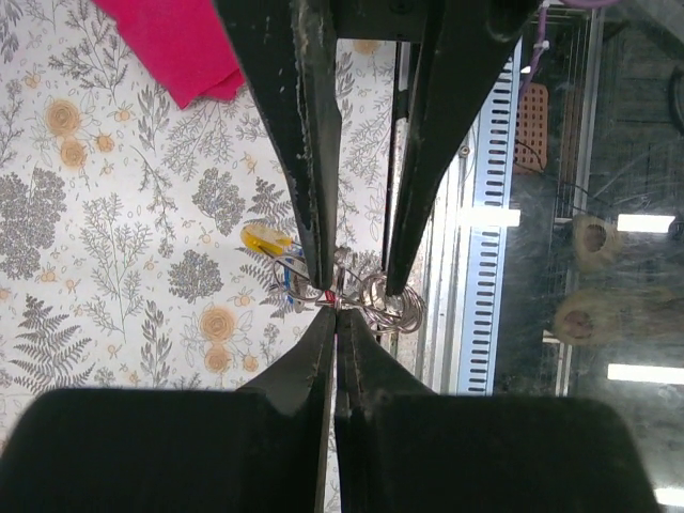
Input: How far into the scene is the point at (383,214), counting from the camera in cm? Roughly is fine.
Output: Along the camera's viewing axis, the point at (383,214) is 46 centimeters out.
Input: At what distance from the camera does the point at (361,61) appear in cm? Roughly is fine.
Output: From where the picture was taken, the point at (361,61) is about 45 centimeters away.
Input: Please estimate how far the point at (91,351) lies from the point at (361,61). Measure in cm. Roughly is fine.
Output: The estimated distance from the point at (361,61) to the point at (91,351) is 45 centimeters.
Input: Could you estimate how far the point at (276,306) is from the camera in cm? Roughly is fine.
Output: From the look of it, the point at (276,306) is 47 centimeters from the camera.
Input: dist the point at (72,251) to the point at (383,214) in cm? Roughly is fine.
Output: The point at (72,251) and the point at (383,214) sit about 36 centimeters from each other.
